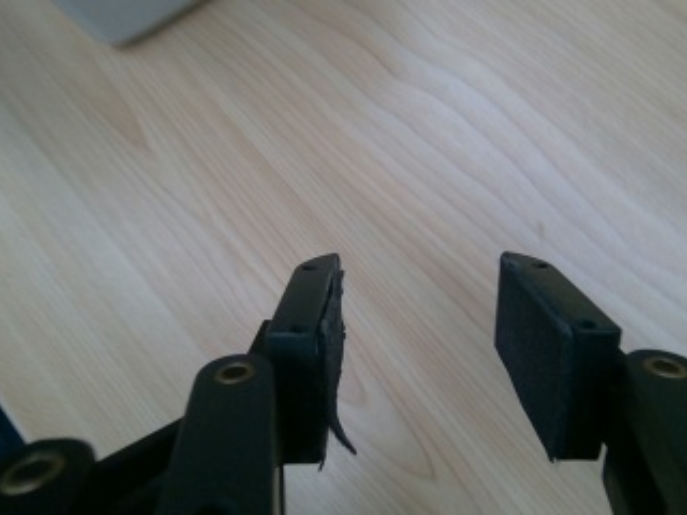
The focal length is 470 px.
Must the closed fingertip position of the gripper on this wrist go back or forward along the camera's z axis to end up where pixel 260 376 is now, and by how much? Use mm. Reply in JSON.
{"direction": "back", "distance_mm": 41}

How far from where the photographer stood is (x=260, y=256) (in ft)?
0.674

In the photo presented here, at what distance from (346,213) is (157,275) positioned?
0.289 feet

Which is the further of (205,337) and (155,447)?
(205,337)

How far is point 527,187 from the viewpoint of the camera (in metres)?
0.191

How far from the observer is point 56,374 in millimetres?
213

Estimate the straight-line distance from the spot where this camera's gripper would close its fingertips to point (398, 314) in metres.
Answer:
0.081

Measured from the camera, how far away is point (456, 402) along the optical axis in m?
0.181

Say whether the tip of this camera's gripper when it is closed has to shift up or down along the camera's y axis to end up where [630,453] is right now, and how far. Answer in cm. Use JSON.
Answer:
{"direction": "down", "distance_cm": 2.0}

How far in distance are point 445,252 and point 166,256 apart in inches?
4.83

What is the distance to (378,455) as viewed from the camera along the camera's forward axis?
0.183 m

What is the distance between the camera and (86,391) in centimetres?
20.9

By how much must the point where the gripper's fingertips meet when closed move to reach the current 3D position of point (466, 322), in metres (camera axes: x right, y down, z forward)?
(0.032, 0.018, 0.074)

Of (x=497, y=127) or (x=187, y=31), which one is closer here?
(x=497, y=127)

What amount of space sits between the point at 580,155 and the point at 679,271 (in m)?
0.061

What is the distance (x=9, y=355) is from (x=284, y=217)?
137mm

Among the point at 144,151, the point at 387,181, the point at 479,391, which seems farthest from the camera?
the point at 144,151

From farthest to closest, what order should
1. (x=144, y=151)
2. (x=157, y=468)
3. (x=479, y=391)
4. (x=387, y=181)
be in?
(x=144, y=151)
(x=387, y=181)
(x=479, y=391)
(x=157, y=468)

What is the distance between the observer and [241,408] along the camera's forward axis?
0.208 ft

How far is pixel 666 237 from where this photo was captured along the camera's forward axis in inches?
7.00

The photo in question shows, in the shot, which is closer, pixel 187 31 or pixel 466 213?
pixel 466 213

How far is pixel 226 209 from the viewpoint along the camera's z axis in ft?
0.697

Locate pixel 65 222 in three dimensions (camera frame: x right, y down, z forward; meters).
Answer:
(-0.128, -0.016, 0.225)

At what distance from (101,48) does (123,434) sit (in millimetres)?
184

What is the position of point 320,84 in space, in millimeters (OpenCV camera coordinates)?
(-10, -79, 215)

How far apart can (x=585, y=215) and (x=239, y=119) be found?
0.520 ft

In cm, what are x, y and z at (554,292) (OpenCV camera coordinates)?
(3.8, 0.6, 8.1)
